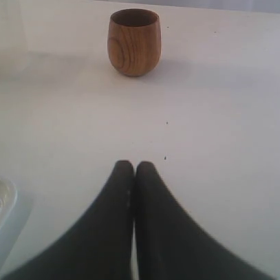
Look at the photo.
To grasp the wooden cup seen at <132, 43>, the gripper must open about 0.078 m.
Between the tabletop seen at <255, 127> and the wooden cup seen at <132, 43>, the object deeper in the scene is the wooden cup.
